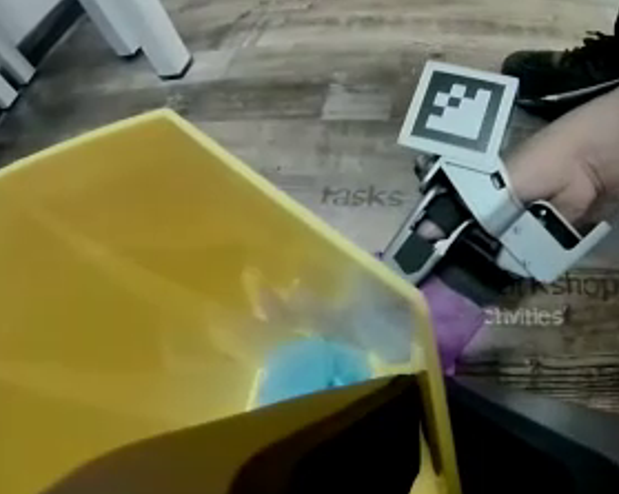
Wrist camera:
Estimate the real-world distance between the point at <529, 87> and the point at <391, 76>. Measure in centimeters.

Roughly 21.0 centimeters in a straight line.

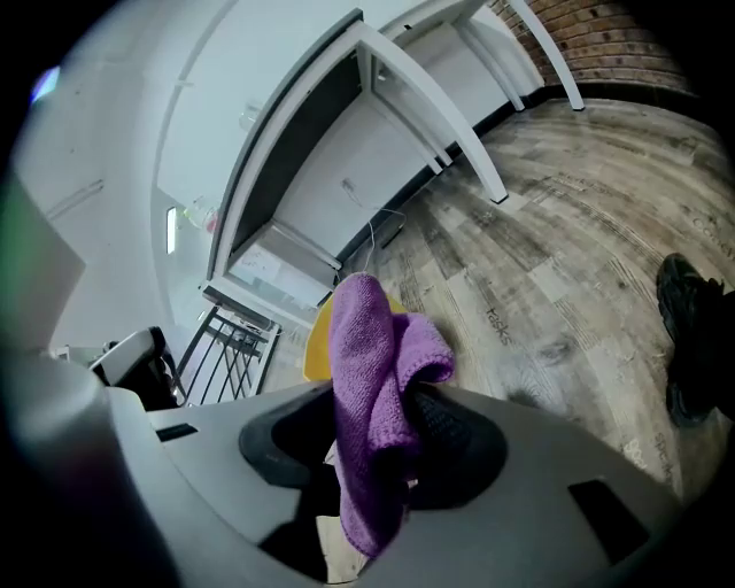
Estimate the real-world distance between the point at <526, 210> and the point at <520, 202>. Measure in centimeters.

Roughly 5.1 centimeters in a straight line.

